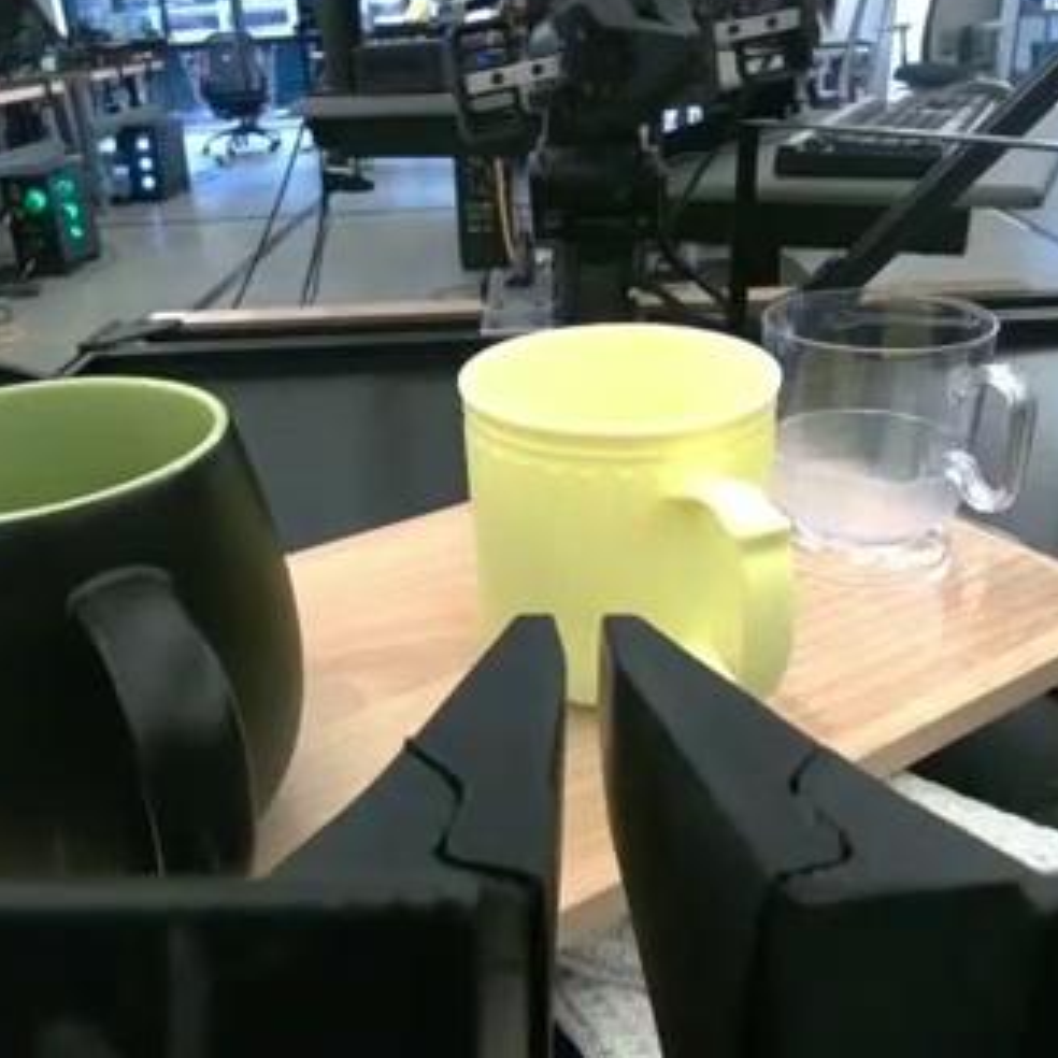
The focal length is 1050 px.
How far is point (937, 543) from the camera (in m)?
0.376
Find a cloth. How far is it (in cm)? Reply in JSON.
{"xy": [601, 995], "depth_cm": 25.0}
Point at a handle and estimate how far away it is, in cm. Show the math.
Location: (172, 688)
Endpoints: (130, 737), (234, 703)
Size in the image = √((234 − 130)² + (737 − 703)²) = 109 px
Actual size ≈ 1.7 cm
Distance = focal length × actual size ÷ size in the image = 1050 × 1.7 ÷ 109 = 16.4 cm
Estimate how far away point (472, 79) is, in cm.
51.0
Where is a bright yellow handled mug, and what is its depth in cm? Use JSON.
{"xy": [630, 524], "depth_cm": 26.4}
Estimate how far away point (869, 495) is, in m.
0.353
